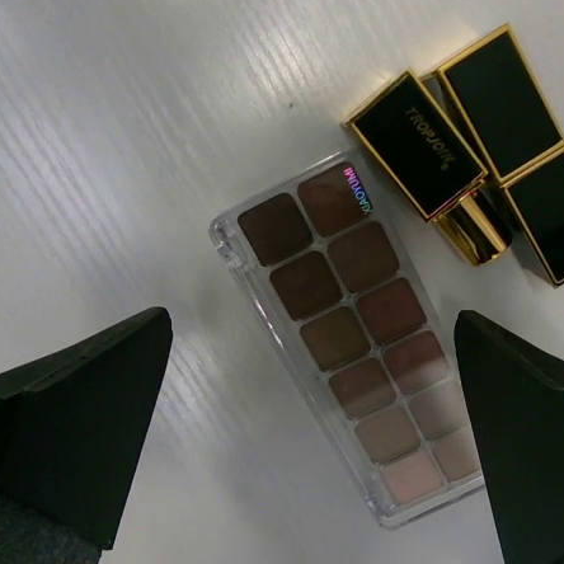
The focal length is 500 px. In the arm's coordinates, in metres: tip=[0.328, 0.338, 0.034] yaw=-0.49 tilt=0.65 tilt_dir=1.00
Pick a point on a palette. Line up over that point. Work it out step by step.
Palette: pixel (311, 249)
Where the gripper would land: (309, 301)
Gap right in the picture ≈ 0.000 m
Gap up in the picture ≈ 0.018 m
Picture right, in the arm's axes = (cos(yaw), sin(yaw)) = (cos(-0.49), sin(-0.49)) = (0.882, -0.471)
Picture up, in the arm's axes = (-sin(yaw), cos(yaw)) = (0.471, 0.882)
Move = gap right × picture right + gap up × picture up = 0.000 × (0.882, -0.471) + 0.018 × (0.471, 0.882) = (0.008, 0.016) m
New position = tip + move = (0.328, 0.338) + (0.008, 0.016) = (0.336, 0.354) m
Length of the move = √(0.008² + 0.016²) = 0.018 m
Lined up before moving (within 0.02 m)? 0.018 < 0.02, so yes
